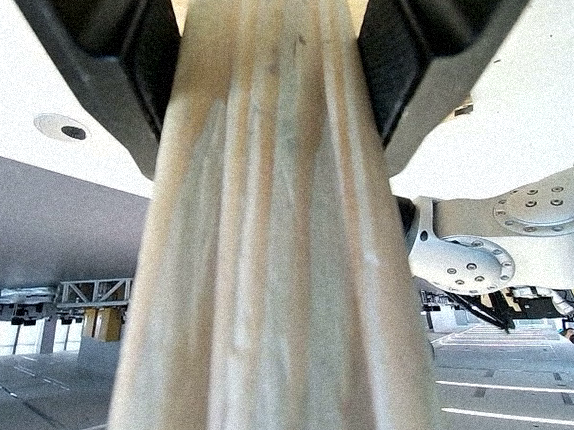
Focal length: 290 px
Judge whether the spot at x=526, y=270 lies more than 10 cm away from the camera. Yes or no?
yes

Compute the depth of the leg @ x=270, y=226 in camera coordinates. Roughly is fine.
6 cm

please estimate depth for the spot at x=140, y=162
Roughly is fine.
7 cm

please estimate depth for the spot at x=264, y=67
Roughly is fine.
6 cm

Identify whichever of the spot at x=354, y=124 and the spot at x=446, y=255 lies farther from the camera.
the spot at x=446, y=255

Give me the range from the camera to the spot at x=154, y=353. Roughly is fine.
5 cm

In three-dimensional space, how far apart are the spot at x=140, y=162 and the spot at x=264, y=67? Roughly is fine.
4 cm

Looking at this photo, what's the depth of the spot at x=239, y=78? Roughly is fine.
6 cm

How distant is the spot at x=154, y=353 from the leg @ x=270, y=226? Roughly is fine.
3 cm

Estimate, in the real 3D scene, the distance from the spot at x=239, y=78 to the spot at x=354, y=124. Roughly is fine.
3 cm

